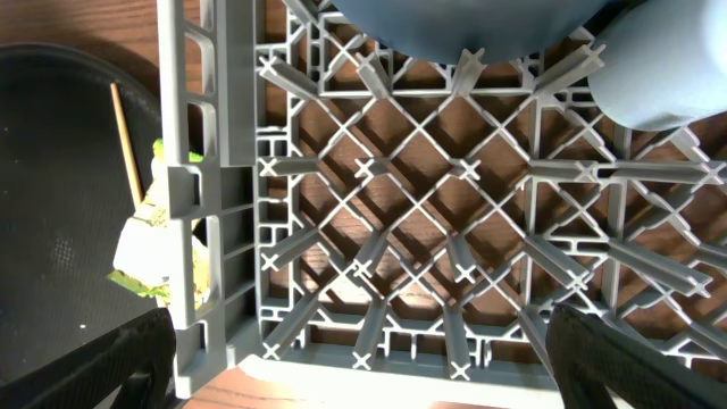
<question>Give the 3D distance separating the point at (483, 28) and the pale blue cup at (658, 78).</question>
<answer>~88 mm</answer>
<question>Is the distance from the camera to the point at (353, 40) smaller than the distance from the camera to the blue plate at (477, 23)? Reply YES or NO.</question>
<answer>NO</answer>
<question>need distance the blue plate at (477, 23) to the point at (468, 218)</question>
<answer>~139 mm</answer>
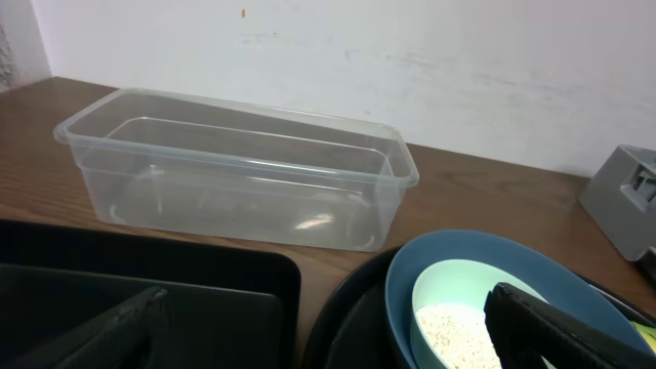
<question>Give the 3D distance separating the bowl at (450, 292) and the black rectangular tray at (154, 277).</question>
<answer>~254 mm</answer>
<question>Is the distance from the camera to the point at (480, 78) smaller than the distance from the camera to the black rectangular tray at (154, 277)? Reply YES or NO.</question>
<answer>NO</answer>
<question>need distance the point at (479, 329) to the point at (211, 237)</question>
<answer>~261 mm</answer>
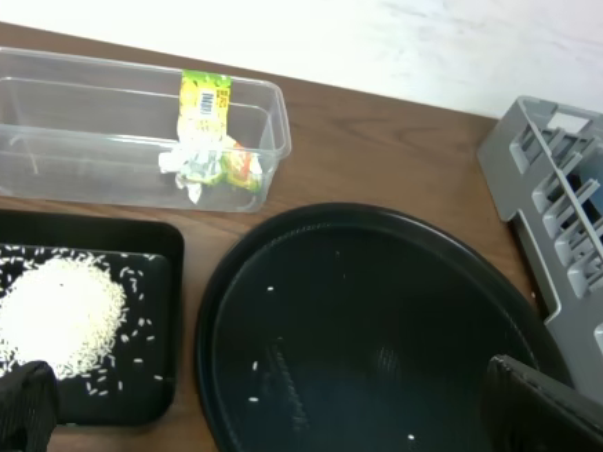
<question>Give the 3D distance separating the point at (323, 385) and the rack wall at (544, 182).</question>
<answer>~363 mm</answer>
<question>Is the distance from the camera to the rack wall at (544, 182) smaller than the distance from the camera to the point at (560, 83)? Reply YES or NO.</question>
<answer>YES</answer>
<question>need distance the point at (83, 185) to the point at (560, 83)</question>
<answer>~725 mm</answer>
